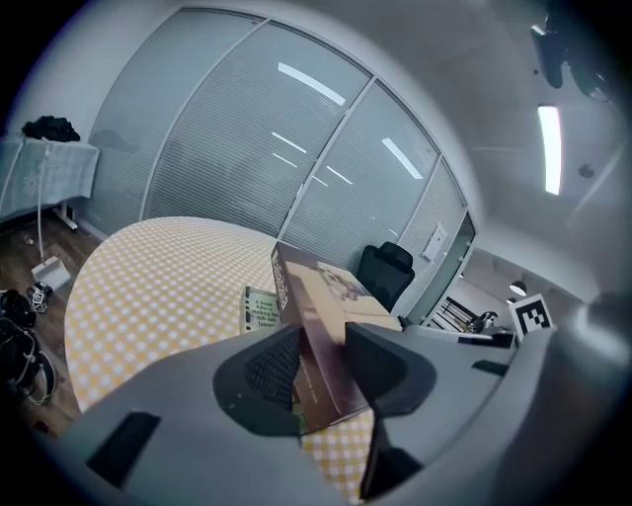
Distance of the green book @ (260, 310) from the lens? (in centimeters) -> Approximately 23.8cm
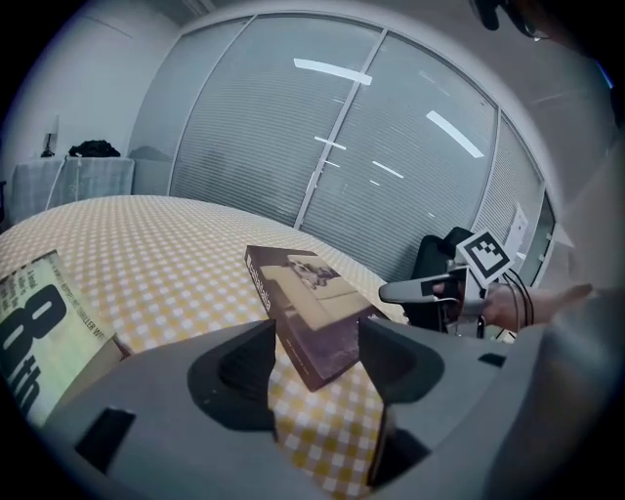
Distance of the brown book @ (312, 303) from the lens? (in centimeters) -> Approximately 18.7cm
